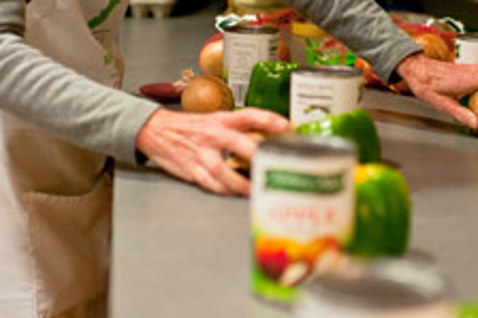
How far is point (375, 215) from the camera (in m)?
0.875
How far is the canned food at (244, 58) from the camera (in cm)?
156.5
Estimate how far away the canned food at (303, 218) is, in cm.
78.4
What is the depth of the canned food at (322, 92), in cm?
119.9
